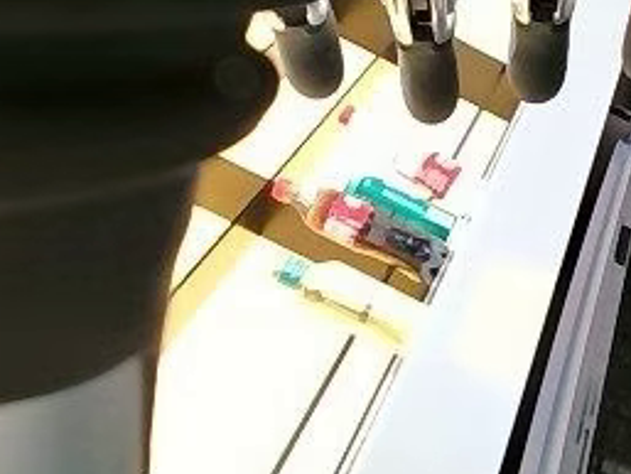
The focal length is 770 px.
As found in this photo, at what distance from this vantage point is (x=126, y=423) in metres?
0.07

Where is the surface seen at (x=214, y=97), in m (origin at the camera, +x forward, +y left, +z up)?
(0.068, 0.008, 0.012)

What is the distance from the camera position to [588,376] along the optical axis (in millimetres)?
340

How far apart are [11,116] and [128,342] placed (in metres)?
0.02

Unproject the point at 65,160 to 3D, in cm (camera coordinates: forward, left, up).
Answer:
(6.0, 1.8, 0.5)

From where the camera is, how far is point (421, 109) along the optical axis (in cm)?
18.7

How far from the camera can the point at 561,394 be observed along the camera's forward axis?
317 mm

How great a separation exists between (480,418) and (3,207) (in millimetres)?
181

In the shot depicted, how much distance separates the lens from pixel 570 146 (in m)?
0.34

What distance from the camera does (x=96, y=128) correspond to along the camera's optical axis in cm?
6.1

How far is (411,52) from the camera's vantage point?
0.580 feet

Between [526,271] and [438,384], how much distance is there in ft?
0.23

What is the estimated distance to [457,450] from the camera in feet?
0.68

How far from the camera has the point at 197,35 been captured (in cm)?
6.5

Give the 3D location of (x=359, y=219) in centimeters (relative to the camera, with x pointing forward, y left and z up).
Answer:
(106.3, -6.3, 2.3)

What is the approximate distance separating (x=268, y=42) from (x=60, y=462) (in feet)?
0.65
